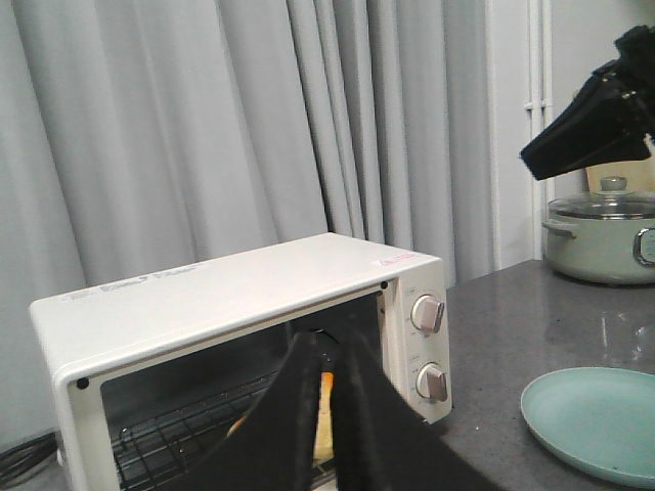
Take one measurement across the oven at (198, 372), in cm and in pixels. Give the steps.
Real size ≈ 33.0 cm
Opposite edges: (55, 405), (445, 316)
Size in the image = √((445 - 55)² + (405 - 316)²) = 400 px
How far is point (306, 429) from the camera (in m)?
0.074
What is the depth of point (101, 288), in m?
0.495
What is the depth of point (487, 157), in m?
1.065
